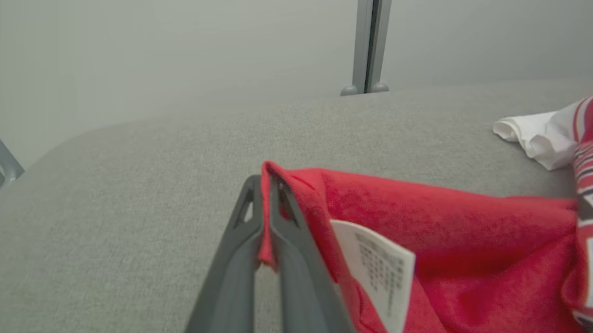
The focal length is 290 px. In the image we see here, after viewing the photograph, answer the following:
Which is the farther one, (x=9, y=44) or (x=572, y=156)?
(x=9, y=44)

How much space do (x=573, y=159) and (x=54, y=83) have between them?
2.938ft

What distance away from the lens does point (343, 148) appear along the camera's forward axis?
273mm

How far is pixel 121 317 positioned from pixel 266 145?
186 mm

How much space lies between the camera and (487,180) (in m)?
0.23

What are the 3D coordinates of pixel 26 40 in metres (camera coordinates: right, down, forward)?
(-0.585, -0.275, 0.555)

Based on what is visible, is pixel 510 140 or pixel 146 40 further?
pixel 146 40

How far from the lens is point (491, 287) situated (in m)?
0.15

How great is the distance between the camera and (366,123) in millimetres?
308

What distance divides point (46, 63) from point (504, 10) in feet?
3.23

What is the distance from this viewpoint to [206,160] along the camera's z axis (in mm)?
278

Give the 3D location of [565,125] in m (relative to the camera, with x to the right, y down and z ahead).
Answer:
(0.206, -0.032, 0.227)

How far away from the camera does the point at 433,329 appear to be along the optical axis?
144 millimetres

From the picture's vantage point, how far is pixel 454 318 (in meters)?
0.15

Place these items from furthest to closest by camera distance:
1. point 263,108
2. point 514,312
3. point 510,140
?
1. point 263,108
2. point 510,140
3. point 514,312

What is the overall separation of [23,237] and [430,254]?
30.6cm

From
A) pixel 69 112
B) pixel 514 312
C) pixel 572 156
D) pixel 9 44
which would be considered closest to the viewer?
pixel 514 312

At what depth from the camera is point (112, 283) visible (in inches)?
7.10

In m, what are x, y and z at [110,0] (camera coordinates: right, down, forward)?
(-0.366, -0.330, 0.527)

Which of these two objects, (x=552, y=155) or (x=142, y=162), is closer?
(x=552, y=155)

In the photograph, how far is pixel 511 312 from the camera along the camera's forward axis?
0.453 ft

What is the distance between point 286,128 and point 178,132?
13.3cm

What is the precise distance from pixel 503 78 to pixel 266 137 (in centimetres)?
65.0
